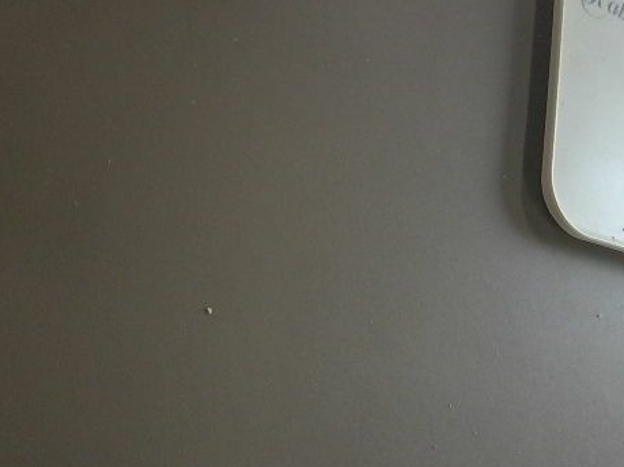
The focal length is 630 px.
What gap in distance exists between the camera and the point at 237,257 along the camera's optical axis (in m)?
0.291

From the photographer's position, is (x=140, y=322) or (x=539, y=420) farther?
(x=539, y=420)

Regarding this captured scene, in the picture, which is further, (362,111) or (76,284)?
(362,111)

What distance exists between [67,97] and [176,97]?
0.151 ft

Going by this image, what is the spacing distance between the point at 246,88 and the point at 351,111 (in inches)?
2.26

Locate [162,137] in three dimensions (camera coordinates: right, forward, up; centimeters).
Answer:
(-6.6, 28.4, 4.3)

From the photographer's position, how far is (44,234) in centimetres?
25.8

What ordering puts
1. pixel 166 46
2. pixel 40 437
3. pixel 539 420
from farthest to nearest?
pixel 539 420, pixel 166 46, pixel 40 437

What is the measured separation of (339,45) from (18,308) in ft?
0.653

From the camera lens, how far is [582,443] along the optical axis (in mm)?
368

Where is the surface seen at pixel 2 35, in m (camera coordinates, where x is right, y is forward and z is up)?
(-0.126, 0.261, 0.080)

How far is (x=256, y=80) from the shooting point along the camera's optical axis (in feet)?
1.009

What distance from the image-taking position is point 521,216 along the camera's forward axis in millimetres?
370

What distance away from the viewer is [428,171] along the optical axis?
345mm

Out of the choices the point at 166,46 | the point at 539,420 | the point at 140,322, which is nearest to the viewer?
the point at 140,322

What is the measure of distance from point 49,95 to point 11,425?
5.22 inches

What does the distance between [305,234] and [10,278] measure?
0.130 meters

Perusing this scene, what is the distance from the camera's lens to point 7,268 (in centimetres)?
25.0

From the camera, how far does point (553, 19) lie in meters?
0.404

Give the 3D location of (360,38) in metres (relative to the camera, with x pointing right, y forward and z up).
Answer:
(0.026, 0.338, 0.104)

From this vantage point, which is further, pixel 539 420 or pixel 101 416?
pixel 539 420

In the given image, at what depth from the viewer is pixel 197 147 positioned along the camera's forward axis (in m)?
0.291

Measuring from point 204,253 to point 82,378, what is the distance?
7.2cm
